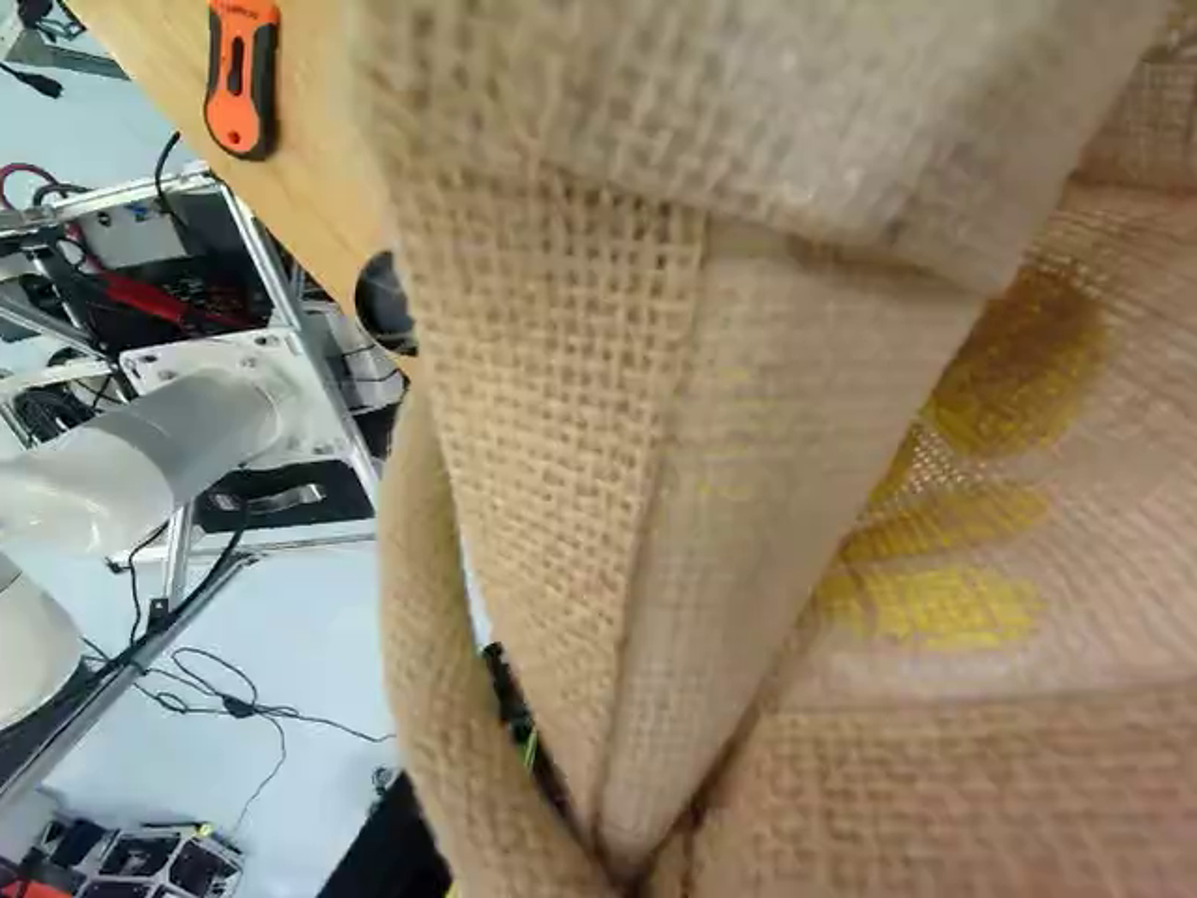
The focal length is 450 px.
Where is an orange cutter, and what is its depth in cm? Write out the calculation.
Location: (244, 77)
Edges: (208, 81), (275, 81)
Size in the image = 275 - 208 = 67 px
Actual size ~ 4.7 cm
Depth = focal length * actual size / size in the image = 450 * 4.7 / 67 = 31.6 cm
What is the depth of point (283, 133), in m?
0.338
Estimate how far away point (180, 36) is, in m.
0.307
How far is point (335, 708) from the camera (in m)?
1.867
